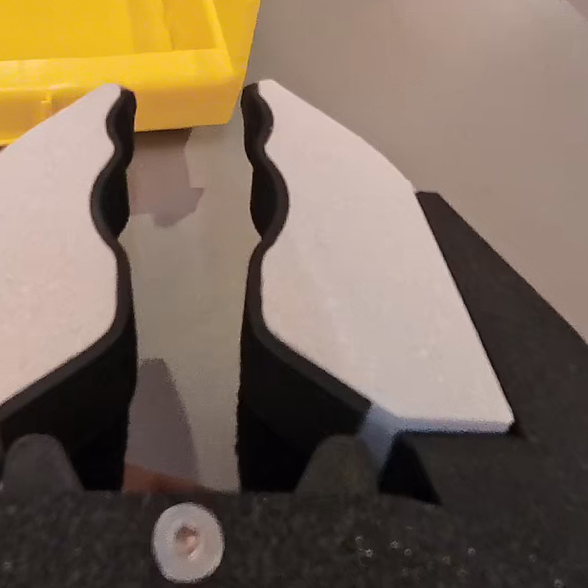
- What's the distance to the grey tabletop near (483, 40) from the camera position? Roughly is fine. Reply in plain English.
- It's roughly 29 centimeters from the lens.
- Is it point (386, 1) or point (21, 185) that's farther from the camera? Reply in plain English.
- Point (386, 1) is farther.
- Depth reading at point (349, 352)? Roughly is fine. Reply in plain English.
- About 8 centimeters from the camera.
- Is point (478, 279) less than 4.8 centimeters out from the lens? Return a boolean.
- false
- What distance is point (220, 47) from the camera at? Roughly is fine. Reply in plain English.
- Point (220, 47) sits about 18 centimeters away.
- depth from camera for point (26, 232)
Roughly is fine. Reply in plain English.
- Its depth is about 8 centimeters.
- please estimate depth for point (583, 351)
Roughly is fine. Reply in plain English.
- Point (583, 351) sits about 8 centimeters away.
